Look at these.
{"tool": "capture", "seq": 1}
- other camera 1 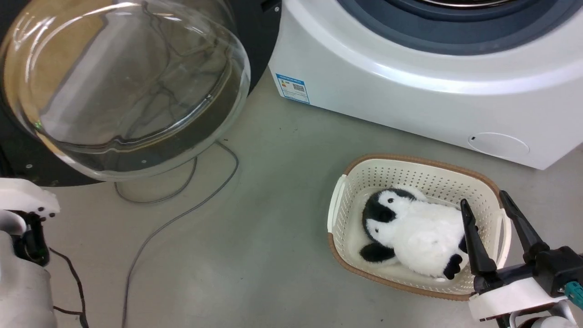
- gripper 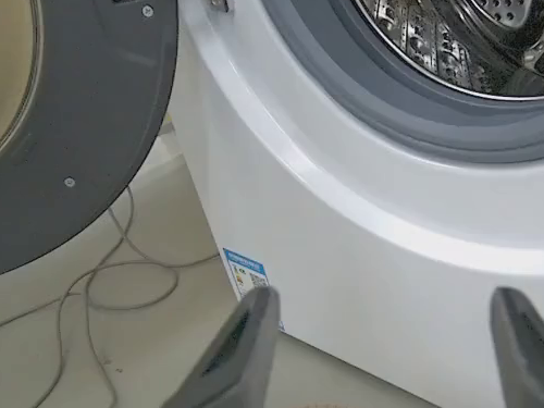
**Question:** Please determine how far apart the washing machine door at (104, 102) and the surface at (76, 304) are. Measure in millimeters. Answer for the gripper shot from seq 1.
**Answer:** ~504 mm

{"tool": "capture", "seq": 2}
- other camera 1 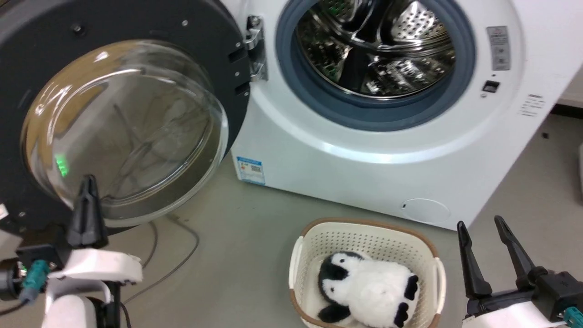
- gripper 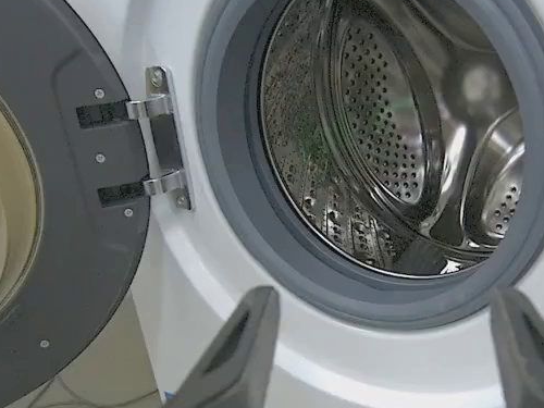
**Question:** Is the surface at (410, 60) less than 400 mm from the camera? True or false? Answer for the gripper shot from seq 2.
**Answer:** false

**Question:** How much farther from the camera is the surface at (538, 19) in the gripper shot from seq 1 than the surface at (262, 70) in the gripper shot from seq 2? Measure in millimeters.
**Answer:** 95 mm

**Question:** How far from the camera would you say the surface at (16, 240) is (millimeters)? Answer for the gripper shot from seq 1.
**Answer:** ~491 mm

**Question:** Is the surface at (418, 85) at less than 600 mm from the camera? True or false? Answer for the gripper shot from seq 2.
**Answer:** false

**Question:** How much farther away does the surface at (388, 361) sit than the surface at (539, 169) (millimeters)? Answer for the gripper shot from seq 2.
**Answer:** ~138 mm

